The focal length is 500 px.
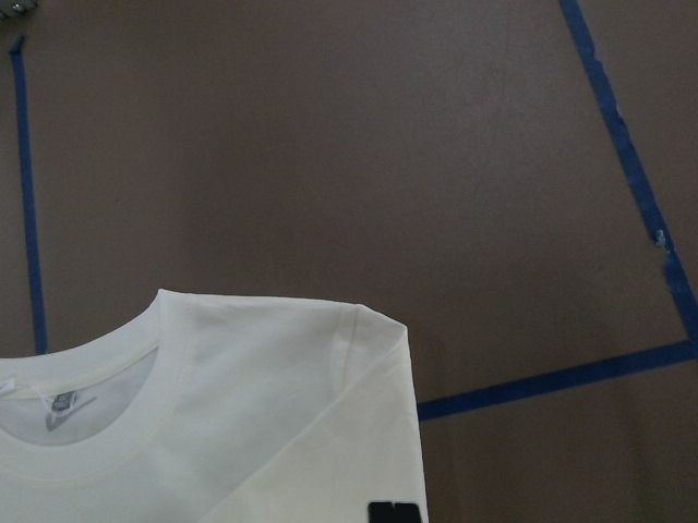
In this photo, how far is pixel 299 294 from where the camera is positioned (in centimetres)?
31.8

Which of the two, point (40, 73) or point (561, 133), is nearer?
point (561, 133)

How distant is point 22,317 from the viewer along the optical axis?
363 millimetres

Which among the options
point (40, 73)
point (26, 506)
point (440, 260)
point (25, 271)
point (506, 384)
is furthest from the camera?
point (40, 73)

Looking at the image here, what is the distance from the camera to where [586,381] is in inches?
10.58

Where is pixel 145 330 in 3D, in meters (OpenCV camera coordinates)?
(-0.136, 0.047, 0.335)

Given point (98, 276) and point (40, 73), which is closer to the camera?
point (98, 276)

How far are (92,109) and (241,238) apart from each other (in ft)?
0.552

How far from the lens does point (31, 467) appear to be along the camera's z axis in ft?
1.088

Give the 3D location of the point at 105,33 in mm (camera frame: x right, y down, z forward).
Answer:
(-193, -179, 396)

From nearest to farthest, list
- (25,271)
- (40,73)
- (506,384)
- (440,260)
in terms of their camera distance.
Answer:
(506,384) < (440,260) < (25,271) < (40,73)

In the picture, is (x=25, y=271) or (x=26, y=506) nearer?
(x=26, y=506)

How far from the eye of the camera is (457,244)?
30.0 centimetres

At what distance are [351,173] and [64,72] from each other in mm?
256

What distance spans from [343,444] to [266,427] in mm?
47

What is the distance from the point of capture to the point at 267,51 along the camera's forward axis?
35.7 cm

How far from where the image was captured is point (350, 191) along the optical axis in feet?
1.058

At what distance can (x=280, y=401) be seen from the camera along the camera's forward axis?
11.75 inches

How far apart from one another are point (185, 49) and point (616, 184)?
309mm

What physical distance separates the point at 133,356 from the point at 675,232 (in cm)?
33.4

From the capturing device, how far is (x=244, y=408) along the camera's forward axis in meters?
0.302

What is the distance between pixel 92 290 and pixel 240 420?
0.147 metres

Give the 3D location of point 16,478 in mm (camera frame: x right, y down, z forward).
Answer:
(-221, 145, 332)
